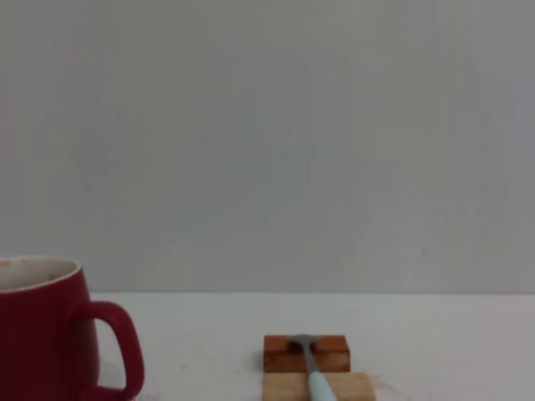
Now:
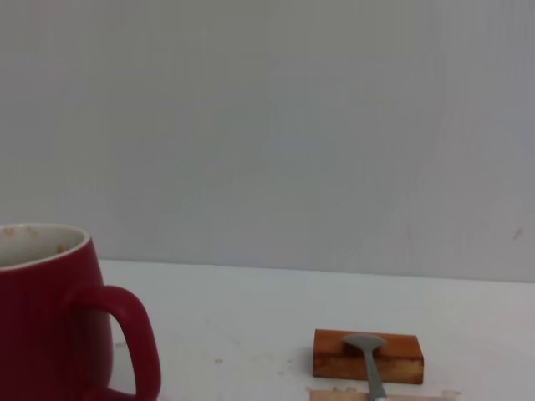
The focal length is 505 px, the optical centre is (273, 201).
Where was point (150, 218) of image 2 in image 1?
[114, 250]
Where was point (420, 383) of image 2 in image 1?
[348, 370]
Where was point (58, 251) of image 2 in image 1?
[50, 278]
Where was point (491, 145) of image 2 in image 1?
[402, 179]
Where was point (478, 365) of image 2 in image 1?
[394, 355]
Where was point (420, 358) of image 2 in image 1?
[347, 350]
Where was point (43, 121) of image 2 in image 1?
[13, 166]
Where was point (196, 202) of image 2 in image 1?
[156, 234]
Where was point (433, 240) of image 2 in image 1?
[360, 259]
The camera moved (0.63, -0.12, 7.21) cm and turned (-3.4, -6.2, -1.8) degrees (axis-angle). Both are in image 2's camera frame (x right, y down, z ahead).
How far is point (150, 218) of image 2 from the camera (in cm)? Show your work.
Same point in image 1: (114, 250)
Lens distortion: small
Corrected for the turn = (114, 250) rotated by (3.4, 6.2, 1.8) degrees = (172, 215)
Shift in x = 172 - 150 = 22 px
Pixels from centre = 172 - 273 = -101 px
Depth = (focal length * move right - pixels from centre * move ahead) / shift = (505 * 0.63 - (-101) * 7.21) / 22 = (318.15 - (-728.21)) / 22 = 1046.36 / 22 = 47.6 cm
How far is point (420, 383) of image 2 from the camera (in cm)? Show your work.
Same point in image 1: (348, 370)
Lens distortion: small
Corrected for the turn = (348, 370) rotated by (3.4, 6.2, 1.8) degrees = (398, 344)
Shift in y = 344 - 383 = -39 px
Pixels from centre = 344 - 201 = 143 px
Depth = (focal length * move down - pixels from centre * move ahead) / shift = (505 * (-0.12) - 143 * 7.21) / (-39) = (-60.6 - 1031.03) / (-39) = -1091.63 / (-39) = 28.0 cm
